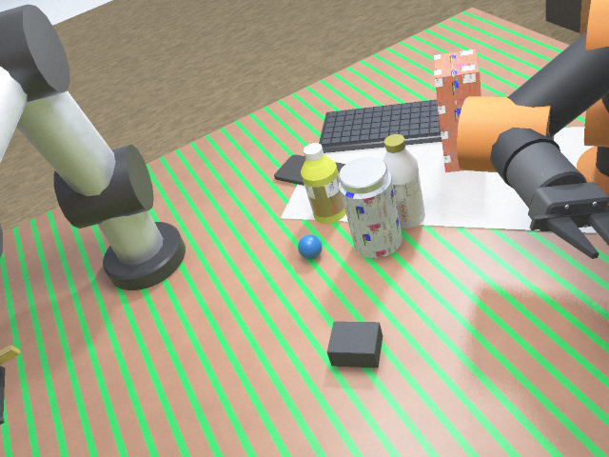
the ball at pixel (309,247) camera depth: 39.2 inches
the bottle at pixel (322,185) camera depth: 40.1 inches
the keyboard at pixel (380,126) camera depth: 48.5 inches
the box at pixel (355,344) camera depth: 32.9 inches
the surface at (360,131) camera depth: 48.4 inches
